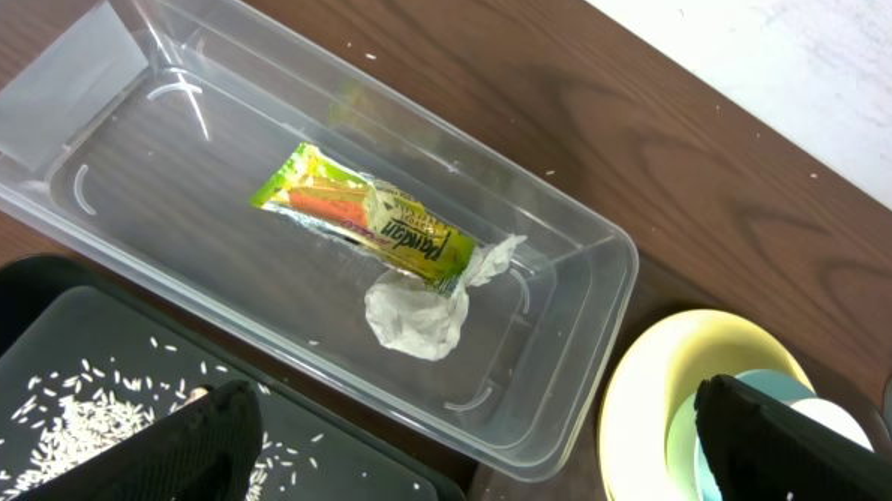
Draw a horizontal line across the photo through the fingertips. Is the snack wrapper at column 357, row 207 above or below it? above
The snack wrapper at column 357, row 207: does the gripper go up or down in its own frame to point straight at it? down
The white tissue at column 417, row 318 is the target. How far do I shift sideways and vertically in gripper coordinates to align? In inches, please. left 1.3in, down 4.0in
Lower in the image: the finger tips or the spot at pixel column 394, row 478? the spot at pixel column 394, row 478
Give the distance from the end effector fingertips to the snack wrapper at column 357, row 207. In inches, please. about 8.8in
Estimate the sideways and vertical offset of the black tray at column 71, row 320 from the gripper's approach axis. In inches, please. left 8.8in, down 3.5in
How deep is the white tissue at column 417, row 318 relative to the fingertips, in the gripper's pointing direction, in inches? about 6.5in
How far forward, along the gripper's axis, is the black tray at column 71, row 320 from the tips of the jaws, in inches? about 5.8in
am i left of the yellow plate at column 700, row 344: yes
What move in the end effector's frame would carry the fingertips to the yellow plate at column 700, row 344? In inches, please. right 6.5in, down 6.2in, forward 8.3in
